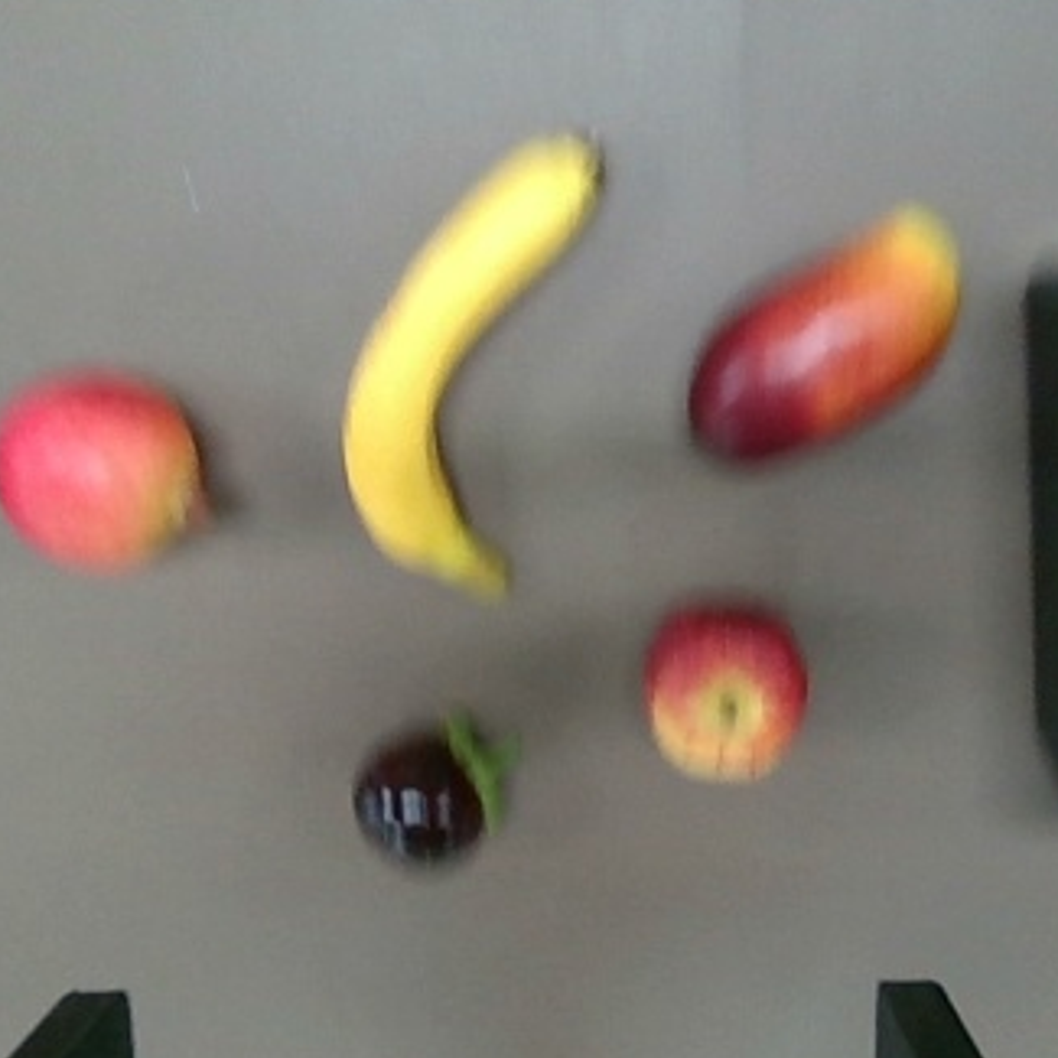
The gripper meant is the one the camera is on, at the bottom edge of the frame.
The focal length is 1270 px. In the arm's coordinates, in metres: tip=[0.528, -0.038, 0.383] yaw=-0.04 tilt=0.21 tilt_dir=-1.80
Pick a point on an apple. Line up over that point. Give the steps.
Apple: pixel (724, 678)
Spot straight below the gripper: (603, 416)
Offset right in the picture ≈ 0.049 m
Offset up in the picture ≈ -0.097 m
Picture right, in the arm's axes = (cos(yaw), sin(yaw)) = (cos(-0.04), sin(-0.04)) = (0.999, -0.040)
Picture up, in the arm's axes = (-sin(yaw), cos(yaw)) = (0.040, 0.999)
Move = offset right × picture right + offset up × picture up = 0.049 × (0.999, -0.040) + (-0.097) × (0.040, 0.999) = (0.045, -0.099) m
Target = tip + move = (0.528, -0.038) + (0.045, -0.099) = (0.573, -0.137) m
Length of the move = √(0.045² + (-0.099)²) = 0.109 m
Lined up before the move (within 0.02 m)? 0.109 ≥ 0.02, so no
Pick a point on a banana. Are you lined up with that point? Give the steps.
Banana: pixel (522, 216)
Spot straight below the gripper: (603, 416)
Offset right in the picture ≈ -0.029 m
Offset up in the picture ≈ 0.085 m
Picture right, in the arm's axes = (cos(yaw), sin(yaw)) = (cos(-0.04), sin(-0.04)) = (0.999, -0.040)
Picture up, in the arm's axes = (-sin(yaw), cos(yaw)) = (0.040, 0.999)
Move = offset right × picture right + offset up × picture up = -0.029 × (0.999, -0.040) + 0.085 × (0.040, 0.999) = (-0.026, 0.086) m
Target = tip + move = (0.528, -0.038) + (-0.026, 0.086) = (0.502, 0.048) m
Length of the move = √((-0.026)² + 0.086²) = 0.090 m
Lined up (within 0.02 m)? 0.090 ≥ 0.02, so no
